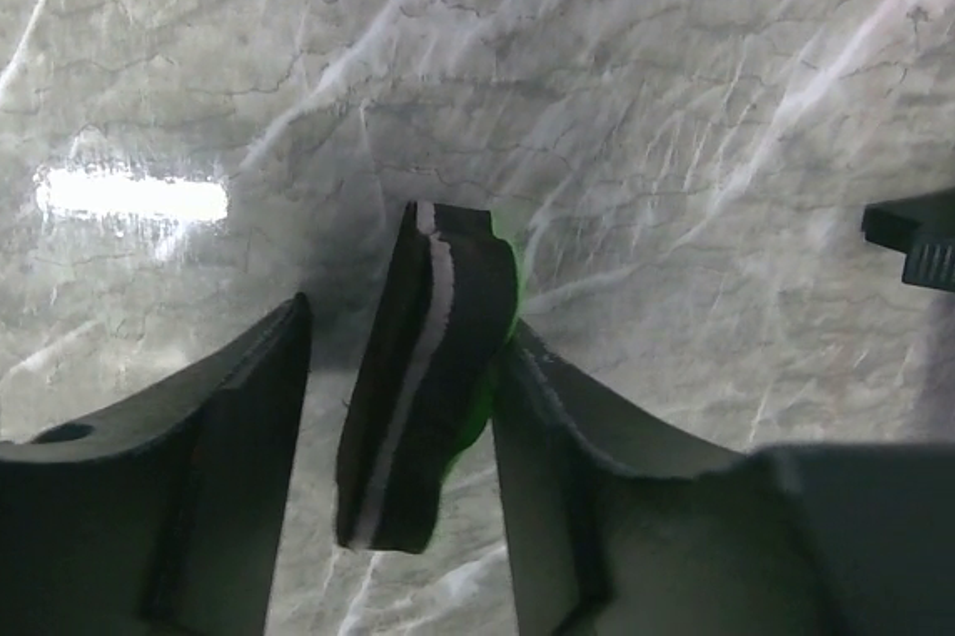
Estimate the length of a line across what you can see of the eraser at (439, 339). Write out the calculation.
Physical size ≈ 7.0 cm
Edges: (379, 550), (476, 211)
Size in the image = √((476 - 379)² + (550 - 211)²) = 353 px
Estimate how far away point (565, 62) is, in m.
0.14
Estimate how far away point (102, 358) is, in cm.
15.2
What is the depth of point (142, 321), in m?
0.15
